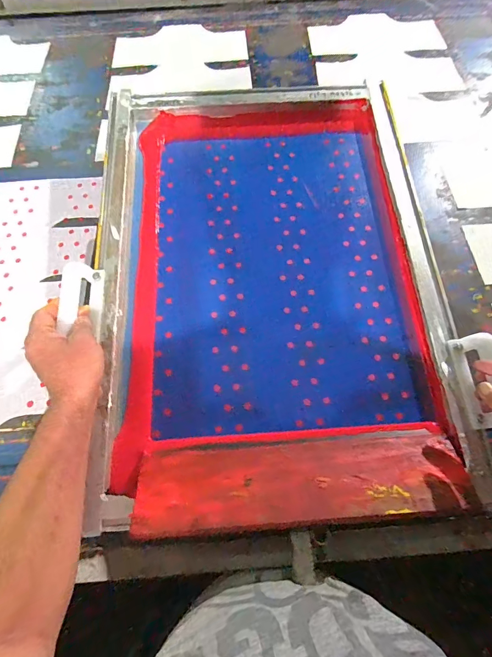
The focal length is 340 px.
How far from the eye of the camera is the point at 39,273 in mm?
606

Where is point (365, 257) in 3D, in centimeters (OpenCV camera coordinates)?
(20.1, -11.8, 56.9)

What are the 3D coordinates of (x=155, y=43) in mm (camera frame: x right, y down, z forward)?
(-233, -738, 884)

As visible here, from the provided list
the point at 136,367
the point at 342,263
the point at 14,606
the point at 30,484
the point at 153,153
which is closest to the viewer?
the point at 14,606

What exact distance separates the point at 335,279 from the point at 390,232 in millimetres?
131

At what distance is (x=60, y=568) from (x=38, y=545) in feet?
0.133

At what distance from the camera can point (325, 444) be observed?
0.459 meters

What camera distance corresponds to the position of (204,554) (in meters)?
0.434

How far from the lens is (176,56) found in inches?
33.80

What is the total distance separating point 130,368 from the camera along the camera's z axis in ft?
1.652

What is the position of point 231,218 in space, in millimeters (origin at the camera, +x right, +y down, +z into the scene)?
(-26, -193, 599)

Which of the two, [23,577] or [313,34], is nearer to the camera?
[23,577]

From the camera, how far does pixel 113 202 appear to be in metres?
0.574

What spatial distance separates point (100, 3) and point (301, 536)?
143.4 cm

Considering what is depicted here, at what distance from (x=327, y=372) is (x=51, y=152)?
730 millimetres

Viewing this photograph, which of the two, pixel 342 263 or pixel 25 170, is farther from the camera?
pixel 25 170

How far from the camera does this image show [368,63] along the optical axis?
0.828 m

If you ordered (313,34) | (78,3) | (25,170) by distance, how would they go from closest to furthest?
(25,170) < (313,34) < (78,3)

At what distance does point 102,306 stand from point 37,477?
24.7 cm

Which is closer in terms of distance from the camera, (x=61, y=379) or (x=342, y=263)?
(x=61, y=379)

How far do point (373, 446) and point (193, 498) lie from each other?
24.1 cm

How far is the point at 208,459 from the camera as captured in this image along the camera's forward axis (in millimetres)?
453

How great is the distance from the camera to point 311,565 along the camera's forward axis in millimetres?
398
